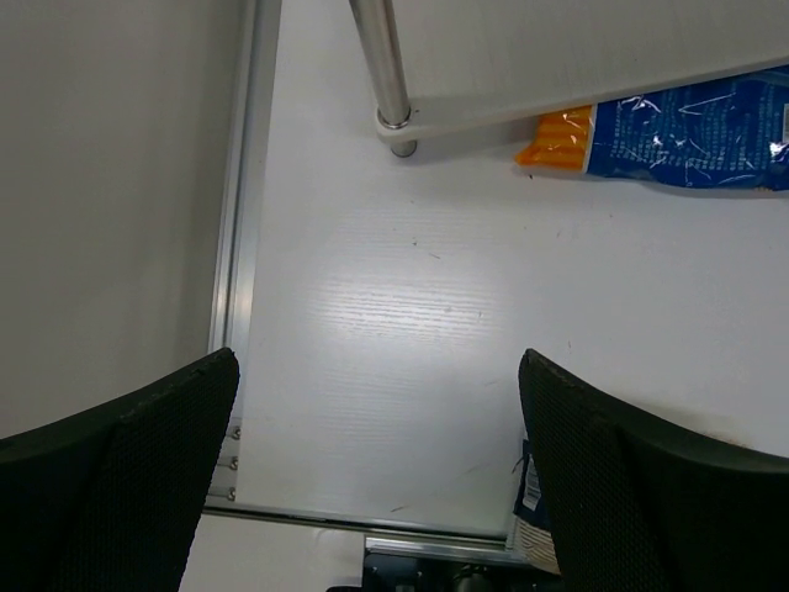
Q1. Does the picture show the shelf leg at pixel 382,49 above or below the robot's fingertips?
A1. above

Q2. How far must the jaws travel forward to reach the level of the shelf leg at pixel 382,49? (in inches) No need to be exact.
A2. 9

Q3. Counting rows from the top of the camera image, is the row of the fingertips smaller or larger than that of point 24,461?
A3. smaller

